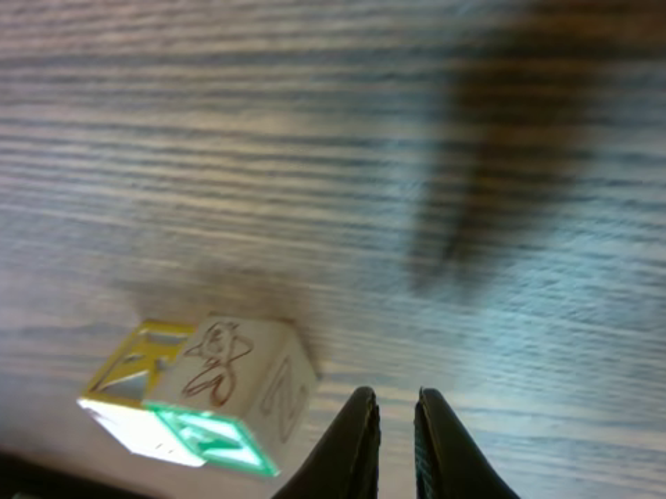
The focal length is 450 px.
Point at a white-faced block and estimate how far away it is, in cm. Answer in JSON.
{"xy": [229, 397], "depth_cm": 11.0}
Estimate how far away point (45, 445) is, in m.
0.30
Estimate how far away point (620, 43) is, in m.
0.06
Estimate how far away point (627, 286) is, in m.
0.09
